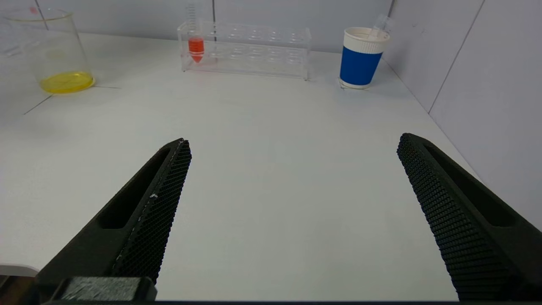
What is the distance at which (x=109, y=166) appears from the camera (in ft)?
1.000

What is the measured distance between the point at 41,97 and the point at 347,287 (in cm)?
48.7

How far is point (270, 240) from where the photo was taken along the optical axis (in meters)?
0.246

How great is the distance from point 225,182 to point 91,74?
1.106ft

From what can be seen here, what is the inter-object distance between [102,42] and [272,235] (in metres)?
0.613

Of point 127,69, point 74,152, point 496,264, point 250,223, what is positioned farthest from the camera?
point 127,69

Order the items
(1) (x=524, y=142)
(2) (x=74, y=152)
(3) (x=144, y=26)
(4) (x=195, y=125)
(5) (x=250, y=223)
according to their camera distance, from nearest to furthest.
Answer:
(5) (x=250, y=223) < (1) (x=524, y=142) < (2) (x=74, y=152) < (4) (x=195, y=125) < (3) (x=144, y=26)

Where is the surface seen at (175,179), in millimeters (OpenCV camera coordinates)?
(-38, 9, 108)

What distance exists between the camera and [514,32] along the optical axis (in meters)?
0.302

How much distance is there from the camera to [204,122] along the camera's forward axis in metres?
0.386

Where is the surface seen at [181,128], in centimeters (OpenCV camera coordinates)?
(-12.4, -3.8, 37.1)

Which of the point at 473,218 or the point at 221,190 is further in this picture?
the point at 221,190

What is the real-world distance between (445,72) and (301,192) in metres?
0.310

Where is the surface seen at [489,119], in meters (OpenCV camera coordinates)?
(0.259, -0.044, 0.328)

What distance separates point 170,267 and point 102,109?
28.7 cm

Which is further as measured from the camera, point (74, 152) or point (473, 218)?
point (74, 152)

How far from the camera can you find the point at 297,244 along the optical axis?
24.4 cm

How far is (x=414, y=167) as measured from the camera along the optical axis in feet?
0.362

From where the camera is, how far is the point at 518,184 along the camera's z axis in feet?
0.932

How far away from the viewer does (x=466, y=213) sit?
78mm

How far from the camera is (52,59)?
1.281 feet

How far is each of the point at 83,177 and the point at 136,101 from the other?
16.9 cm

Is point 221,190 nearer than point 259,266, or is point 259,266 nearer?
point 259,266
